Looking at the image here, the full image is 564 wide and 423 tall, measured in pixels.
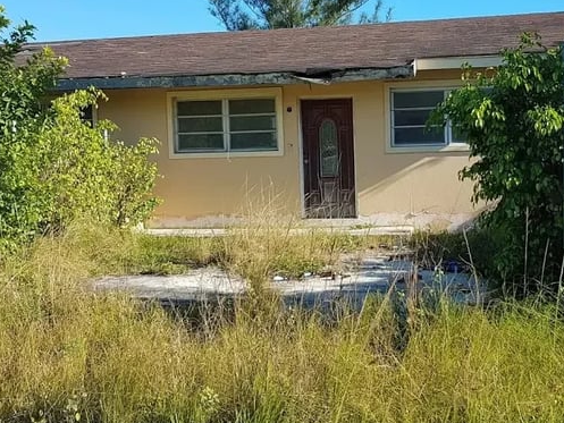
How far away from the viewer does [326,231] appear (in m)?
7.78

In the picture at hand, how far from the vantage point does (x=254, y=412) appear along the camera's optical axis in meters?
3.04

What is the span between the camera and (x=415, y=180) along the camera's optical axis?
10932mm

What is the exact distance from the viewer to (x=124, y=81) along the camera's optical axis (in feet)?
37.9

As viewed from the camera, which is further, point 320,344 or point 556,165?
point 556,165

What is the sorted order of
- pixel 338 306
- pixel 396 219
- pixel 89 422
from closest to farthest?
1. pixel 89 422
2. pixel 338 306
3. pixel 396 219

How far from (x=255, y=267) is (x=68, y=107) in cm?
532

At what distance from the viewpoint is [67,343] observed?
13.0 ft

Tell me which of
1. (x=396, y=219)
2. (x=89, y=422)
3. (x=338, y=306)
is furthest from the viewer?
(x=396, y=219)

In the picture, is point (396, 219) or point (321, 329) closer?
point (321, 329)

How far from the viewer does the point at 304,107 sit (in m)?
11.5

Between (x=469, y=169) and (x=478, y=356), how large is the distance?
2.03 m

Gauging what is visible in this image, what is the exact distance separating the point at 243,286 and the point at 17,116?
8.39 ft

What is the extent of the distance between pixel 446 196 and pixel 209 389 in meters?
8.27

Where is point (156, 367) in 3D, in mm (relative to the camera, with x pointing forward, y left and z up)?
(3460, 603, -756)

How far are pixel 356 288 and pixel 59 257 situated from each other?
2.55m

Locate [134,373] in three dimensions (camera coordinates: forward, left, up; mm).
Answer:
(3468, 706, -782)

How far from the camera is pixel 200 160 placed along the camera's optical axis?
11.9 metres

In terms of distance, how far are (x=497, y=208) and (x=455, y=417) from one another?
7.60ft

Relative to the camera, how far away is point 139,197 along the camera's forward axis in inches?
418

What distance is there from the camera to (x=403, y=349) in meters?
3.63

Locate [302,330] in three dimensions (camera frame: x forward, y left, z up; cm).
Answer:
(366, -11, -63)

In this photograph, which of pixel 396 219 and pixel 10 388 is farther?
pixel 396 219
